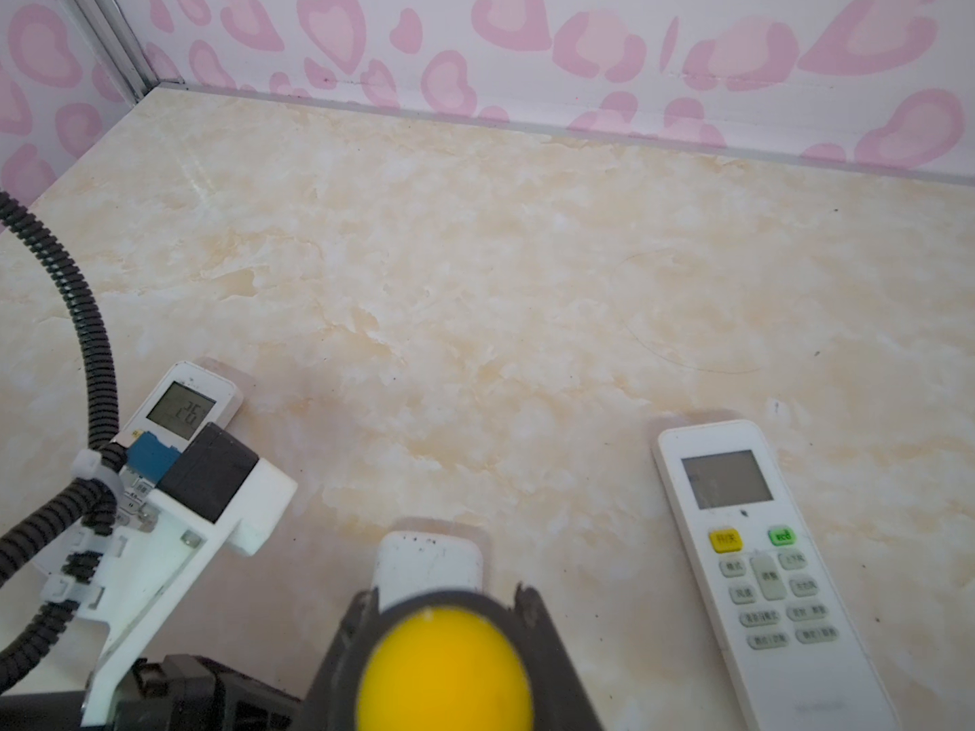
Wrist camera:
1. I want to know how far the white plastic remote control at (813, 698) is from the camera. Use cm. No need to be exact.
~19 centimetres.
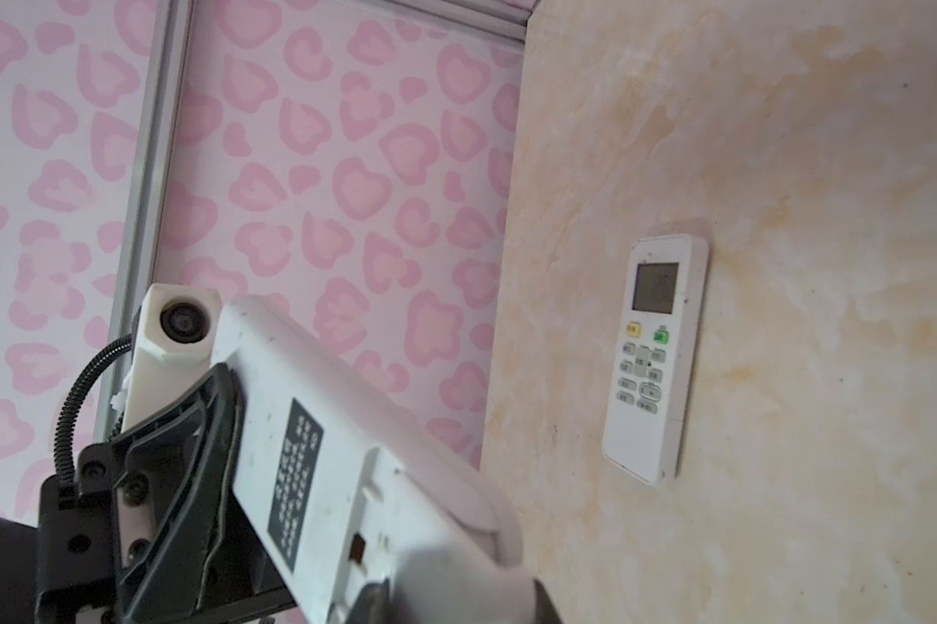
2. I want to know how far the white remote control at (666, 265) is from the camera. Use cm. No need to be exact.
~29 centimetres.
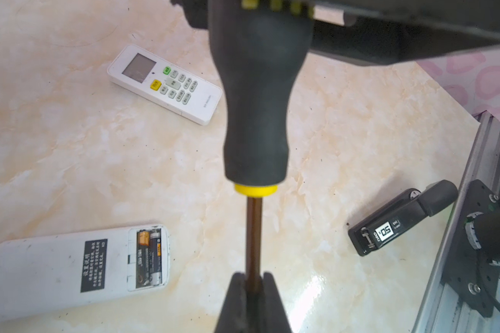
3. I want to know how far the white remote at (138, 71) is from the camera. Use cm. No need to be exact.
~31 centimetres.
